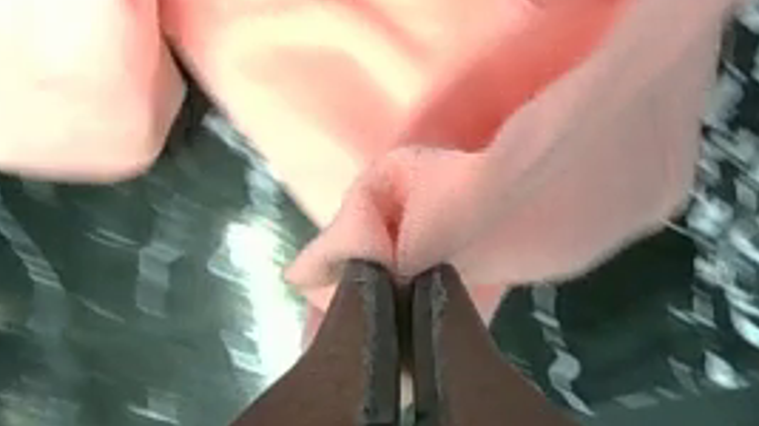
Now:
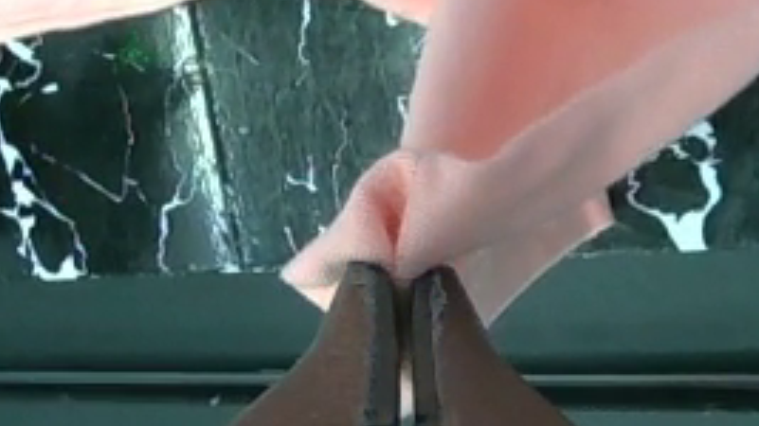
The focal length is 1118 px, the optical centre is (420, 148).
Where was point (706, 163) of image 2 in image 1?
hidden
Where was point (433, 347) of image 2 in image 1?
on the gripper
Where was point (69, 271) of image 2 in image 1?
out of view
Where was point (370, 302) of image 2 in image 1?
on the gripper
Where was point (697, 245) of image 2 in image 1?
out of view
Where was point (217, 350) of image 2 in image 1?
out of view
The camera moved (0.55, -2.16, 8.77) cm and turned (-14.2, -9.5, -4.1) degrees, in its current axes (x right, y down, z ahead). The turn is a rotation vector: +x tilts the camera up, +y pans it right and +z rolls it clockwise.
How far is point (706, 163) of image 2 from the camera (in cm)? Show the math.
In image 1: hidden, so can't triangulate
Depth ≈ 28.2 cm
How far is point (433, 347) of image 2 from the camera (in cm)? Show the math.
In image 1: it moves with the camera, so can't triangulate
Depth ≈ 11.2 cm
